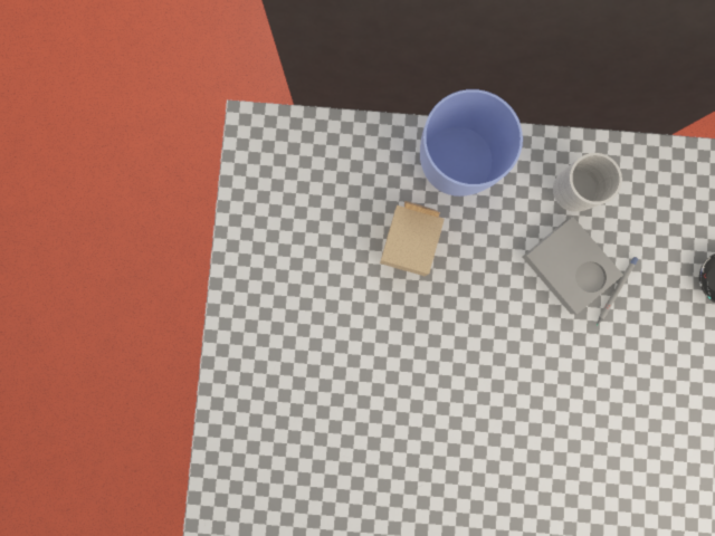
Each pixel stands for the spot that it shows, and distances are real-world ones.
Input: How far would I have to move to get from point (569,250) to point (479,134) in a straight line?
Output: 223 mm
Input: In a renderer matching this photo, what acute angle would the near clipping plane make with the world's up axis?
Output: 86 deg
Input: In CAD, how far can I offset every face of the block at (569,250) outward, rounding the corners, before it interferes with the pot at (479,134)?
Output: 116 mm
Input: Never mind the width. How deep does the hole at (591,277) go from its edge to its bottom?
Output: 8 mm
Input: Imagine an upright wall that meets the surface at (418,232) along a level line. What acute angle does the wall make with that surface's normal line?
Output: 0 deg
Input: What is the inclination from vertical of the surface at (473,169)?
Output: 90 deg
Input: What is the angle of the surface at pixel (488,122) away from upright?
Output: 7 deg
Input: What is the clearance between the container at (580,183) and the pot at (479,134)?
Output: 84 mm
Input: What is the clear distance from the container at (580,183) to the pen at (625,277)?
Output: 100 mm
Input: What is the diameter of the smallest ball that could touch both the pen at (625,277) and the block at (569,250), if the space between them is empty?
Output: 7 mm
